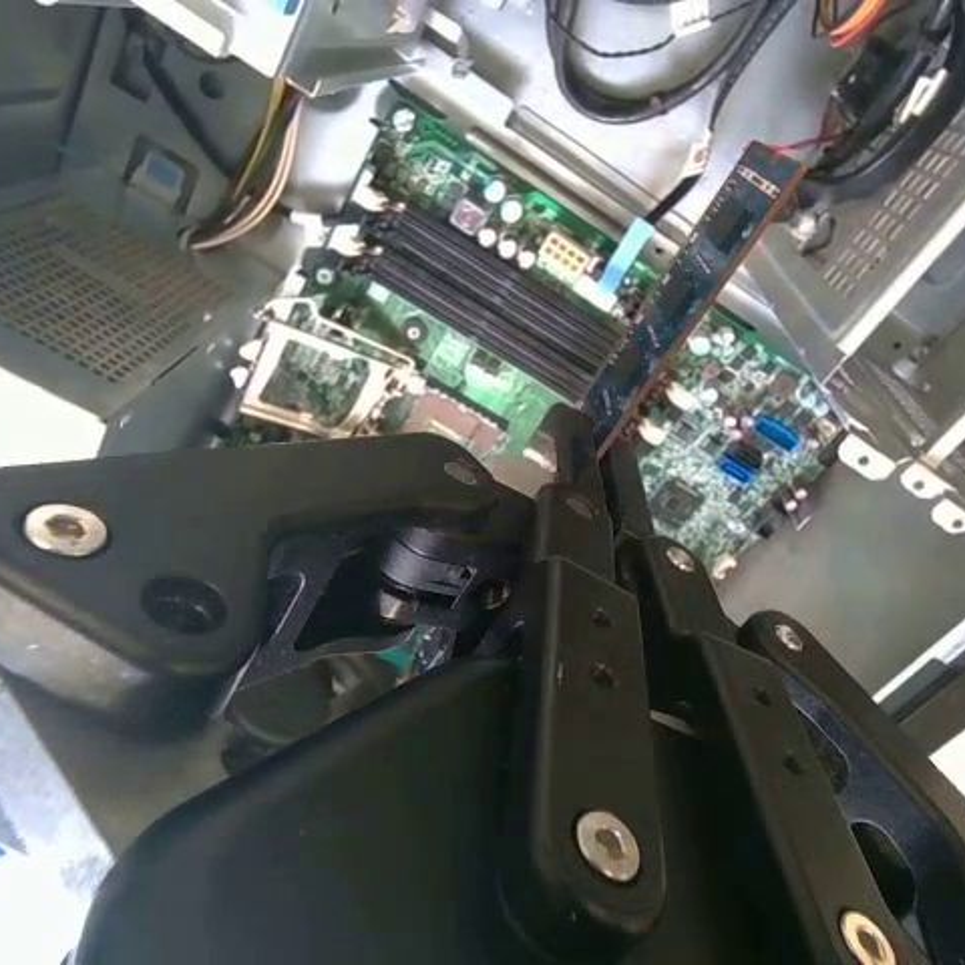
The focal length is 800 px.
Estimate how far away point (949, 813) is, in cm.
9.0
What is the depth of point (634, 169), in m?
0.326
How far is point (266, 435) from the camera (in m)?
0.378
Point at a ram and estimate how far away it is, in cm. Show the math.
Location: (688, 292)
Edge pixels: (595, 439), (781, 155)
Apparent size = √((781 − 595)² + (439 − 155)²) = 339 px
Physical size ≈ 5.8 cm
Depth = focal length × physical size / apparent size = 800 × 5.8 / 339 = 13.7 cm
